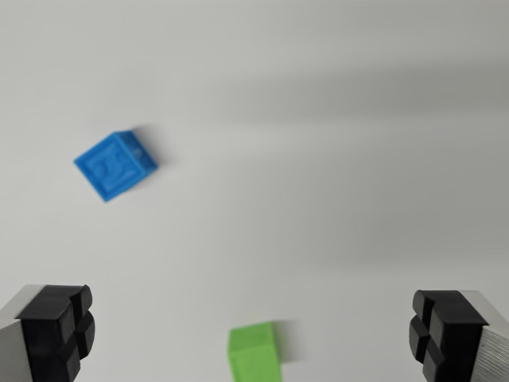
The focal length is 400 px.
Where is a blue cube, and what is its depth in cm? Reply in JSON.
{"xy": [116, 164], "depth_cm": 41.9}
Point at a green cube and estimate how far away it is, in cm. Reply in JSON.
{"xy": [255, 354], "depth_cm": 45.1}
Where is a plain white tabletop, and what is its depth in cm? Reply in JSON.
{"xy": [318, 159], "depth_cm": 46.5}
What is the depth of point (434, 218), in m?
0.477
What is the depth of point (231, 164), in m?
0.466
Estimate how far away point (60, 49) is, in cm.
44.4
